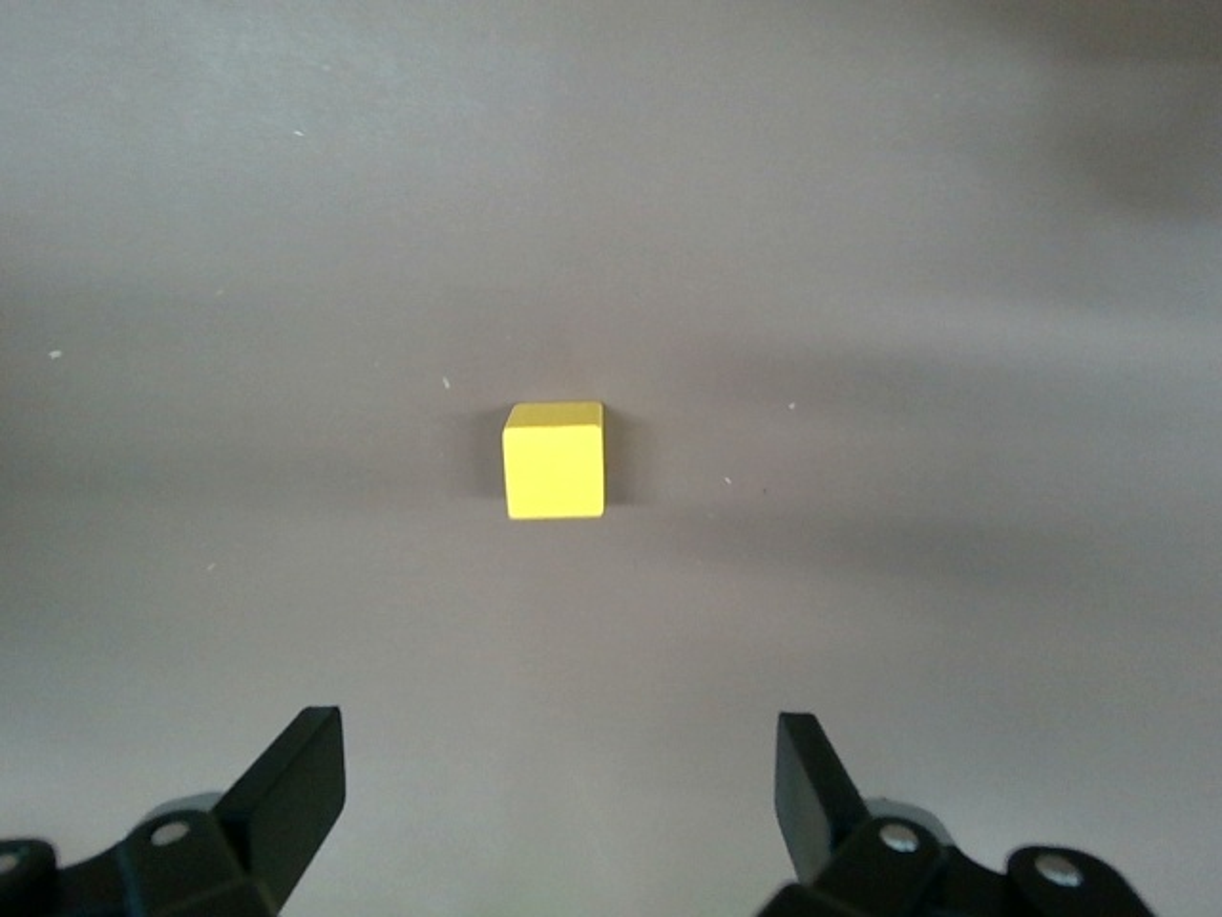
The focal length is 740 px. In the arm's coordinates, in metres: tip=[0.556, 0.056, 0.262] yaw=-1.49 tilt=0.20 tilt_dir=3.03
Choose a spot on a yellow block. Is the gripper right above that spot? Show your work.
Yellow block: at (554, 440)
Going straight down, the gripper lands at: (608, 423)
Error right in the picture ≈ -0.026 m
Error up in the picture ≈ 0.003 m
Picture right, in the arm's axes = (cos(yaw), sin(yaw)) = (cos(-1.49), sin(-1.49)) = (0.081, -0.997)
Picture up, in the arm's axes = (-sin(yaw), cos(yaw)) = (0.997, 0.081)
Move = error right × picture right + error up × picture up = -0.026 × (0.081, -0.997) + 0.003 × (0.997, 0.081) = (0.001, 0.026) m
Target = tip + move = (0.556, 0.056) + (0.001, 0.026) = (0.557, 0.082) m
Length of the move = √(0.001² + 0.026²) = 0.026 m
Lined up (within 0.02 m)? 0.026 ≥ 0.02, so no
